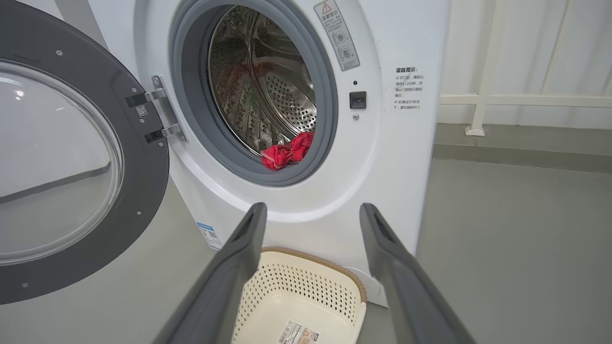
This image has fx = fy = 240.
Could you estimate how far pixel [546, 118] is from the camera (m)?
1.050 meters
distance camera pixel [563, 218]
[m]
0.689 meters
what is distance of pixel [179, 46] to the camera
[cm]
39.9 centimeters
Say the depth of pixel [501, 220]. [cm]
72.5 centimeters
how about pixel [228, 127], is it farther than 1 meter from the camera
No
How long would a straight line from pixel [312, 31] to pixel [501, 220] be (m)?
0.807 meters
